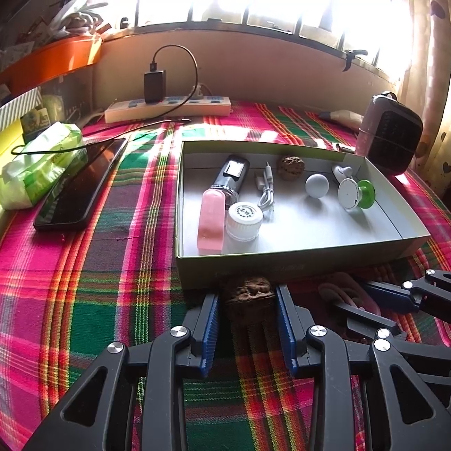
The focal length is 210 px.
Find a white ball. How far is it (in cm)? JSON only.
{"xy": [316, 185], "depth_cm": 20.7}
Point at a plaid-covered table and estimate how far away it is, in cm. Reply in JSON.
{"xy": [74, 312], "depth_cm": 10.5}
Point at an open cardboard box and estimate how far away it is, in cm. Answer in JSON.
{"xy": [303, 267], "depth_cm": 13.6}
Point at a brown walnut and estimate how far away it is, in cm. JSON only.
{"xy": [249, 300], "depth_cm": 10.6}
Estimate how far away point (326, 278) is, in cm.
15.2
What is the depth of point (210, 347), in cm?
7.8
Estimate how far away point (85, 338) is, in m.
0.10
